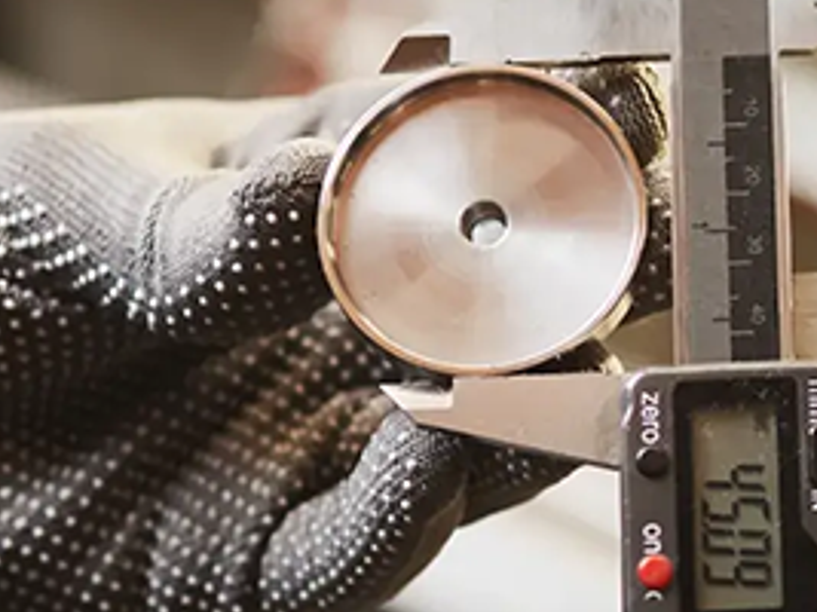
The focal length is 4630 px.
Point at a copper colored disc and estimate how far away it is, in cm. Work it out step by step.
Pixel: (484, 221)
Edge pixels: (322, 261), (641, 179)
Size in the image = √((641 - 322)² + (261 - 179)²) = 329 px
Physical size ≈ 4.5 cm
Depth = focal length · physical size / size in the image = 4630 · 4.5 / 329 = 63.3 cm
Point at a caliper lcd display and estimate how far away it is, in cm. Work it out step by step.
Pixel: (735, 509)
Edge pixels: (735, 399), (738, 610)
Size in the image = √((738 - 735)² + (610 - 399)²) = 211 px
Physical size ≈ 2.8 cm
Depth = focal length · physical size / size in the image = 4630 · 2.8 / 211 = 61.4 cm
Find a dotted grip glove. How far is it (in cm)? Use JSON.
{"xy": [114, 371], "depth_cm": 70.2}
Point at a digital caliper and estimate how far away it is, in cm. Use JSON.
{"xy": [555, 270], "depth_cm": 62.9}
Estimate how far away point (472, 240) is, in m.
0.631
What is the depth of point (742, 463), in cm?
61.9
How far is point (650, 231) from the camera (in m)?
0.631
